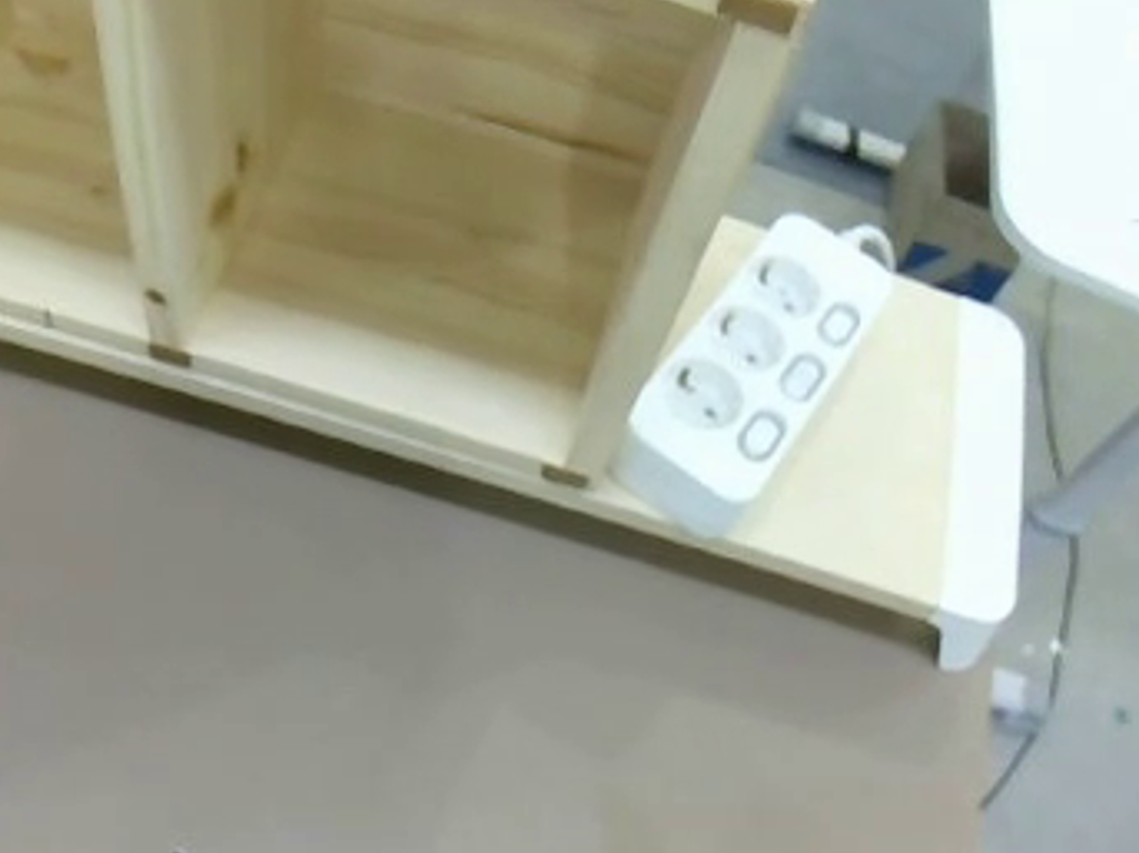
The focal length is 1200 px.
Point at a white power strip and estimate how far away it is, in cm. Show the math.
Pixel: (728, 406)
Edges: (698, 322), (818, 405)
Size in the image = √((818 - 698)² + (405 - 322)²) = 146 px
Actual size ≈ 7.0 cm
Distance from the camera = focal length × actual size / size in the image = 1200 × 7.0 / 146 = 57.5 cm
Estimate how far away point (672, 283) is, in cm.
40.7
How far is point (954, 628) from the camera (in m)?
0.567
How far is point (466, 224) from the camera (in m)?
0.581
